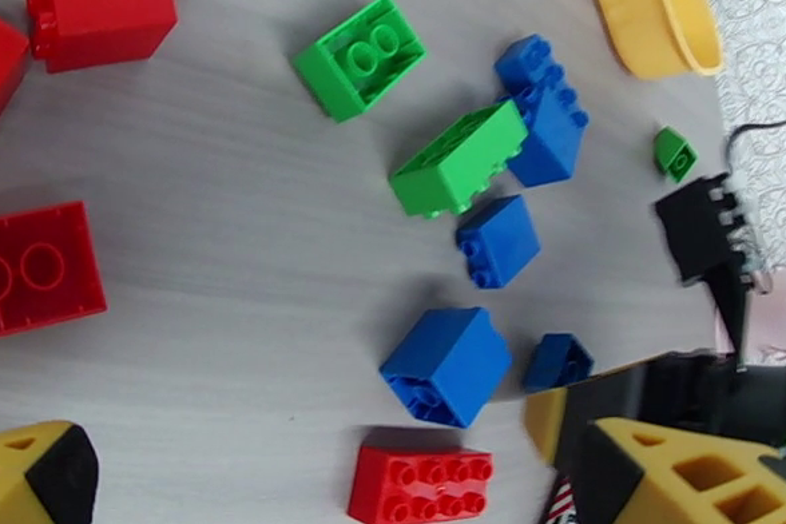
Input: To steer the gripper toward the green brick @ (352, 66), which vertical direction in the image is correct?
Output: up
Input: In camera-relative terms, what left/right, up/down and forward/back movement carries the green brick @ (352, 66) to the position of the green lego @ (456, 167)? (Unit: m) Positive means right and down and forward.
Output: (0.042, 0.038, 0.011)
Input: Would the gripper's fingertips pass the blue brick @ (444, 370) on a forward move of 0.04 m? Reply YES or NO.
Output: NO
